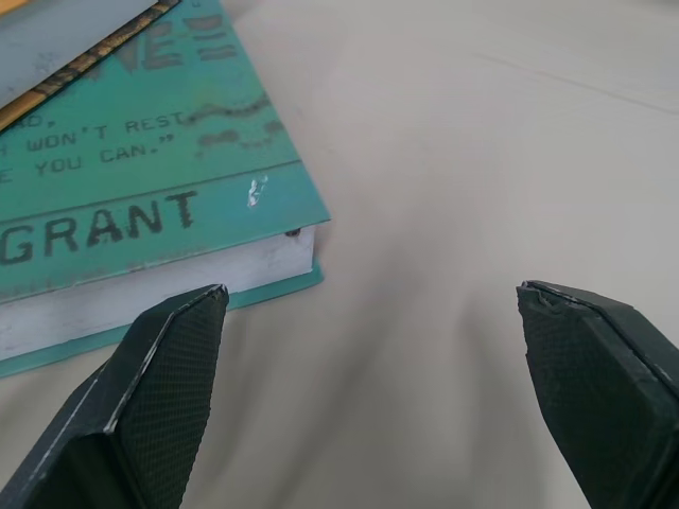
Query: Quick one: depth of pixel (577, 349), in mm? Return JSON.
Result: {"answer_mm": 74}
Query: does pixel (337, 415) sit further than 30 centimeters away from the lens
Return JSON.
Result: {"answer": false}
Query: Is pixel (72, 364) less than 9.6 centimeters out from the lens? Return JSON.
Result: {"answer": false}
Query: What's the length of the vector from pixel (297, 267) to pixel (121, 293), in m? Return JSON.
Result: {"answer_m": 0.052}
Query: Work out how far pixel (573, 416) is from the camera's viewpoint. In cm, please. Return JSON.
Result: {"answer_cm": 7.5}
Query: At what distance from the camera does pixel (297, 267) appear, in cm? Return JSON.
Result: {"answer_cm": 13.7}
